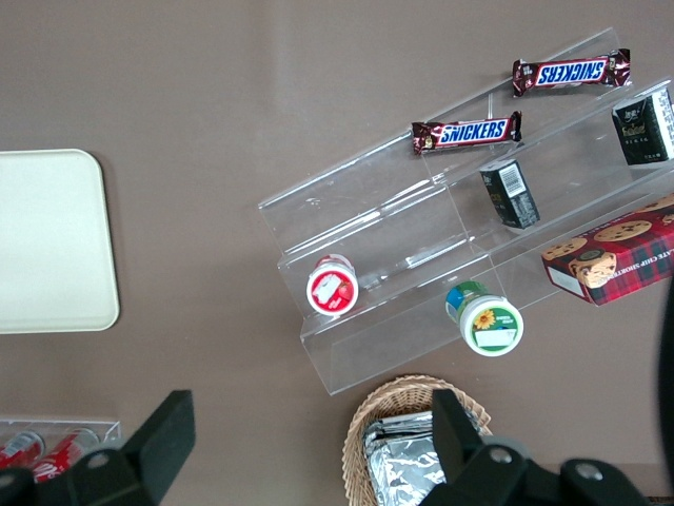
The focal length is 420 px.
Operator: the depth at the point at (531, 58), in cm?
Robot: 54.3 cm
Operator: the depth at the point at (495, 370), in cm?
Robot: 61.2 cm
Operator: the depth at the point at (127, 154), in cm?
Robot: 56.4 cm
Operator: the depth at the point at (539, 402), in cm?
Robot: 62.0 cm
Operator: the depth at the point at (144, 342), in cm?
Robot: 61.0 cm
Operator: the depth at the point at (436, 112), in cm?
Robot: 55.1 cm
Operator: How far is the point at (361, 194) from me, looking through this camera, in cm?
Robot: 56.7 cm
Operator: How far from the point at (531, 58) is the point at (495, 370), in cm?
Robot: 42.9 cm
